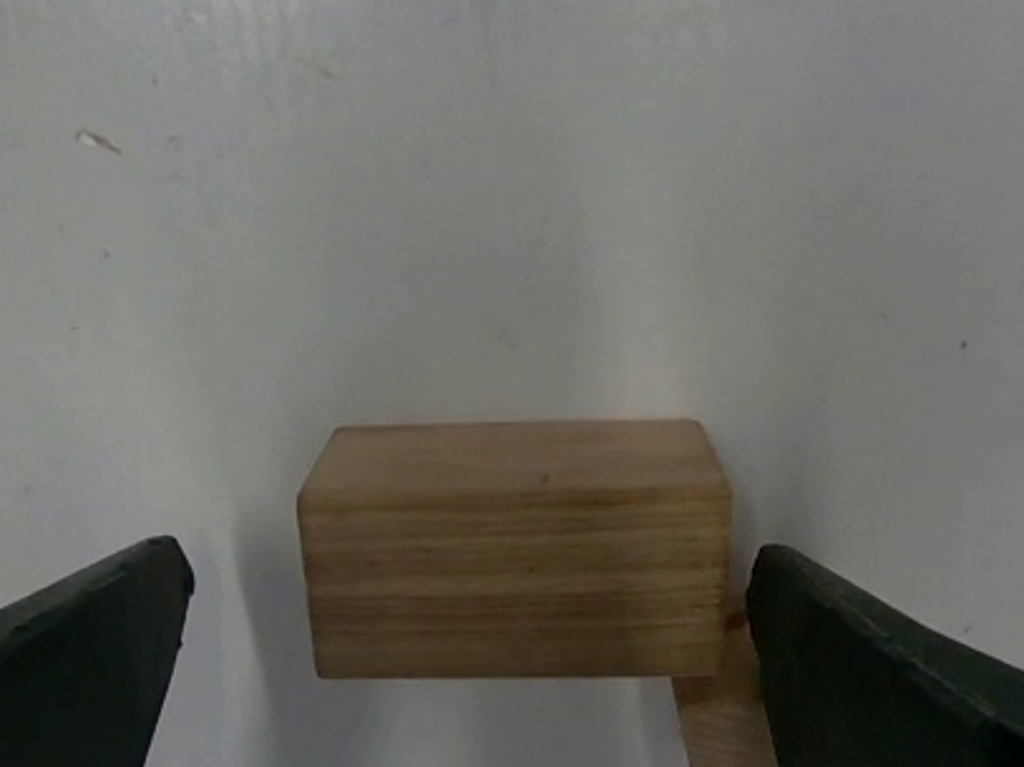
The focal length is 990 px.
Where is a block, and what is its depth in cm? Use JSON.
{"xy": [491, 549], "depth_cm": 13.7}
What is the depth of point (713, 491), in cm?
13.4
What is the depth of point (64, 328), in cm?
15.9
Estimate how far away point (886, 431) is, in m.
0.16
